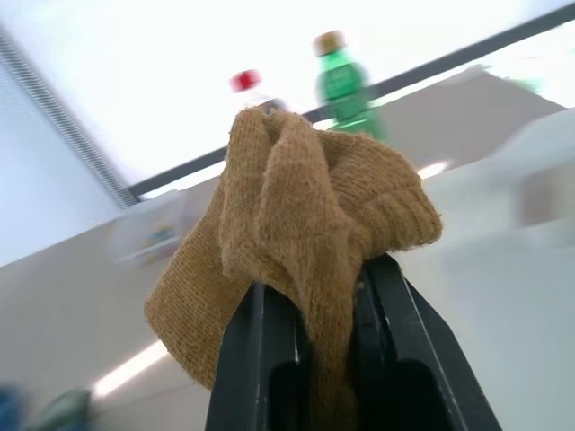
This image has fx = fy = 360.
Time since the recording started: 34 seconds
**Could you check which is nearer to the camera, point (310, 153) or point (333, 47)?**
point (310, 153)

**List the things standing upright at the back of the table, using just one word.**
Bottles

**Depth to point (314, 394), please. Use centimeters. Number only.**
6.1

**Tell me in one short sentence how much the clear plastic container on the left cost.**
I can't tell its price from the photo.

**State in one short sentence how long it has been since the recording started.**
It has been 34 seconds since the recording started.

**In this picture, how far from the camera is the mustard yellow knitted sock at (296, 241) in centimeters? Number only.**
6.4

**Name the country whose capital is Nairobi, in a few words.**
Kenya, in East Africa

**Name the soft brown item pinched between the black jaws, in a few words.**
A fuzzy knitted fabric item

